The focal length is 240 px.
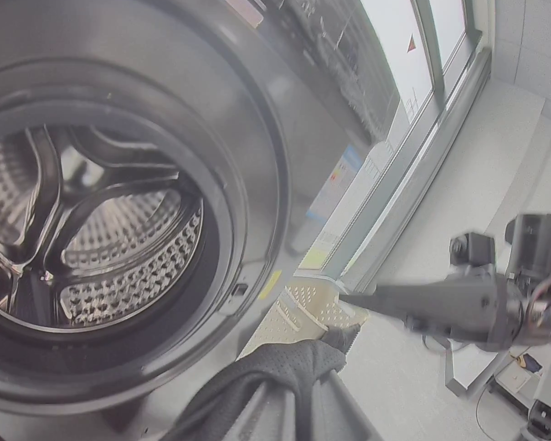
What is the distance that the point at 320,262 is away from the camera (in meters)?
2.016

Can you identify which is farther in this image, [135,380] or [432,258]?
[432,258]

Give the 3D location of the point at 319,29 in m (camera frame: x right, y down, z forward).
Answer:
(0.035, -0.169, 0.174)

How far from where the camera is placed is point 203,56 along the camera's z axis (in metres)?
0.152

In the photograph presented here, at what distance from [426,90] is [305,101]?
2151mm

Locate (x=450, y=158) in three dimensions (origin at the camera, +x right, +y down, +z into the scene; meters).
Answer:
(1.659, -0.616, 1.883)

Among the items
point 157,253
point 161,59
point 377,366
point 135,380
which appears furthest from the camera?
point 377,366

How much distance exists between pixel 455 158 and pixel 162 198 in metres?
2.435

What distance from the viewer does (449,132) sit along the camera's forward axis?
1.792m

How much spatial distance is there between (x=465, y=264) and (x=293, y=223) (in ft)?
0.690

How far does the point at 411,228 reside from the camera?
2.057 meters

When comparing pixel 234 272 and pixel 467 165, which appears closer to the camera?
pixel 234 272

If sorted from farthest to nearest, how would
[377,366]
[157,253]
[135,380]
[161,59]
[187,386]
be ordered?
1. [377,366]
2. [157,253]
3. [187,386]
4. [135,380]
5. [161,59]

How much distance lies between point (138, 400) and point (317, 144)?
18.15 inches

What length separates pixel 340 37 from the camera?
0.193 meters

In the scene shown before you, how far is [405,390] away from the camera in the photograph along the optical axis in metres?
1.007

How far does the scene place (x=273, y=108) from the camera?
20.6 centimetres

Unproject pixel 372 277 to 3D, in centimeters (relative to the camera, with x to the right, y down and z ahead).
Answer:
(94.0, 54.8, 214.5)

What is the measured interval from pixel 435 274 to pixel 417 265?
0.196 meters

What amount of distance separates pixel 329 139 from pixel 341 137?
22 mm

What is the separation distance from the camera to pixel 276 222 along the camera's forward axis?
30.1 cm

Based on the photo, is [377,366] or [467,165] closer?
[377,366]

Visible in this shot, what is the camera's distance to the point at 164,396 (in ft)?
1.081
